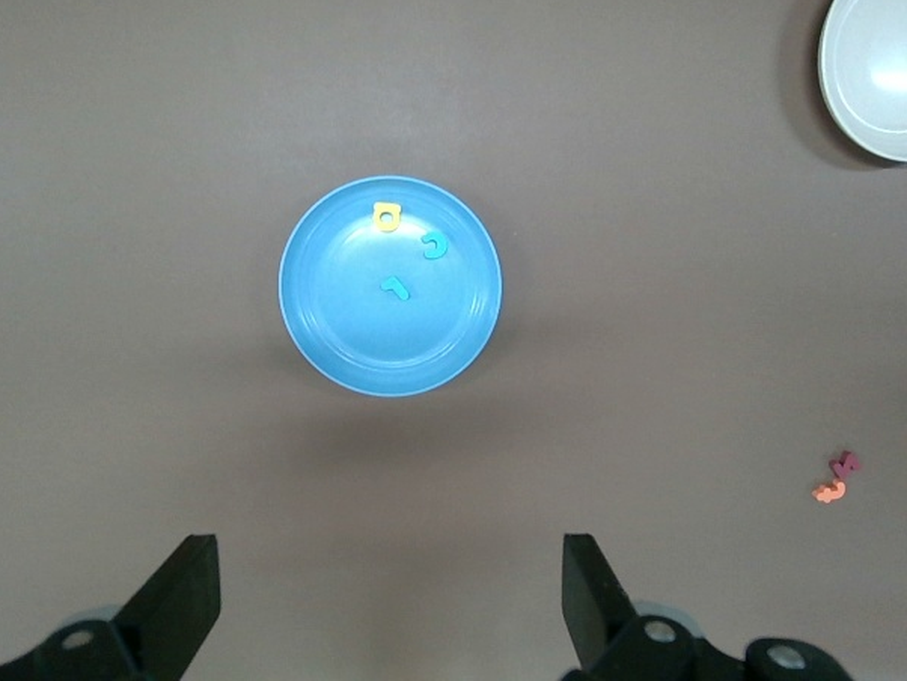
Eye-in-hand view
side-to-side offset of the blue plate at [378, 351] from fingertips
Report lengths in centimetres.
It comes to 3.8 centimetres left.
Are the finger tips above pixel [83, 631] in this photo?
Yes.
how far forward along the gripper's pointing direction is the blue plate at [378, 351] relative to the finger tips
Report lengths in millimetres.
383 millimetres in the pointing direction.
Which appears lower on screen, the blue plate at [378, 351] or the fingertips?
The fingertips are lower in the picture.
